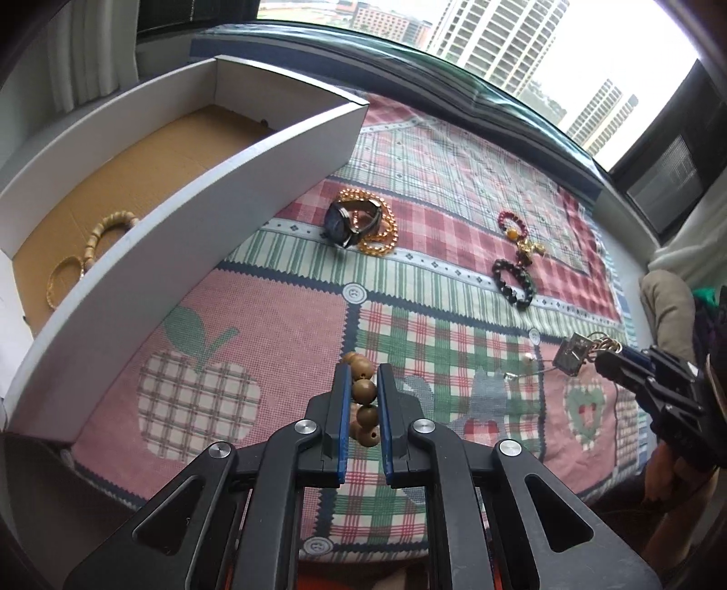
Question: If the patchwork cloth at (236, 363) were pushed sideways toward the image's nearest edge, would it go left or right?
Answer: left

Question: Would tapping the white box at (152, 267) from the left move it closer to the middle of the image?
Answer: yes

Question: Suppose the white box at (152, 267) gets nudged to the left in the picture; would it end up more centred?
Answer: no

